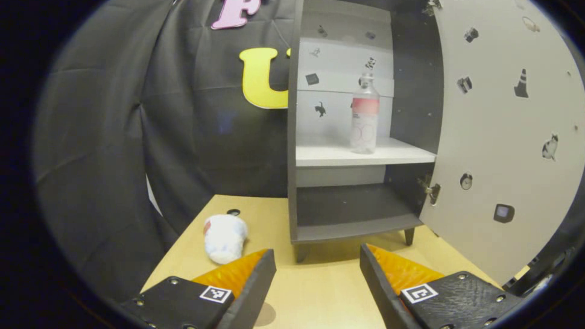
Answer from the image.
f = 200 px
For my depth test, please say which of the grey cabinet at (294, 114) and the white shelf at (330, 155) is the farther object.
Looks like the white shelf.
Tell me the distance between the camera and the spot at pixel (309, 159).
About 372 millimeters.
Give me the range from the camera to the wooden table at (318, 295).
Its depth is about 361 millimeters.
